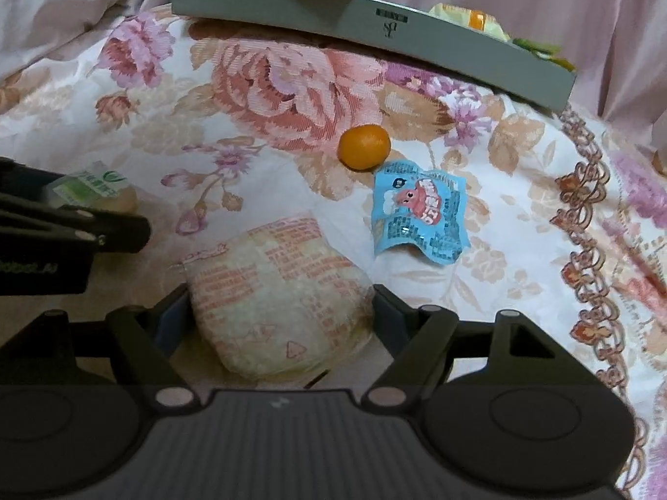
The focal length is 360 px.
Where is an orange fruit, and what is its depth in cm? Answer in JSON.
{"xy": [363, 147], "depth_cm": 23.7}
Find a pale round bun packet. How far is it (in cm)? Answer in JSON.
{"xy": [280, 307], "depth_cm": 12.3}
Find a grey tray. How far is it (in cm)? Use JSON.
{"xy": [356, 23], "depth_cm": 24.0}
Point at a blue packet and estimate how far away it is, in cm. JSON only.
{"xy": [419, 214], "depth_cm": 20.3}
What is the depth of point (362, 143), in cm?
23.8
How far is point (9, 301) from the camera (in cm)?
13.4
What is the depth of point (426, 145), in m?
0.258
